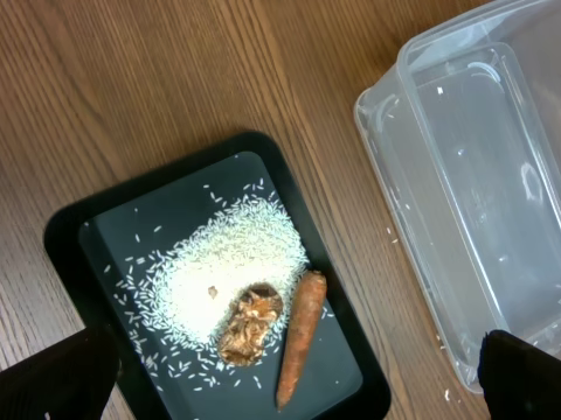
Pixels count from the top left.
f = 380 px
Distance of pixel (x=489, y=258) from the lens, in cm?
37.7 cm, roughly.
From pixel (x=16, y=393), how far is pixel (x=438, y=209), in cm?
Just about 26.9 cm.
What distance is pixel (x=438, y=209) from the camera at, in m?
Roughly 0.277 m from the viewpoint.
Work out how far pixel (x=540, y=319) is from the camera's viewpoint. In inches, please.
Pixel (x=540, y=319) sits about 15.2 in away.
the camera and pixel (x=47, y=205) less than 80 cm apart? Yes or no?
Yes
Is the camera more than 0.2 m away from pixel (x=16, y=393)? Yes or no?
No
